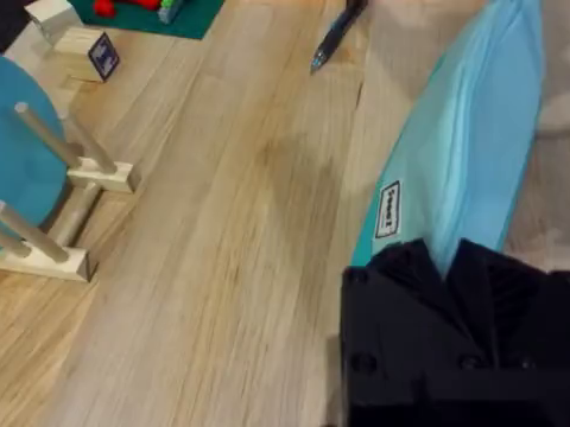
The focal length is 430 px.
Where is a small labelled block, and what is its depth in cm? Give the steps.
Position in the image: (84, 51)
Edge pixels: (84, 80), (89, 29)
Span in pixels = √((89 - 84)² + (80 - 29)²) = 51 px
True span ≈ 4.0 cm
Depth = focal length × true span / span in pixels = 430 × 4.0 / 51 = 33.7 cm
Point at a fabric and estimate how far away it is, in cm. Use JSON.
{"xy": [135, 18], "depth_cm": 39.7}
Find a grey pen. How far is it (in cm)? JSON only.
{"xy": [325, 51], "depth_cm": 36.3}
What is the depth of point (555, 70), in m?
0.357
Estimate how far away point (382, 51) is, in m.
0.372
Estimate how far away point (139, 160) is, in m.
0.316
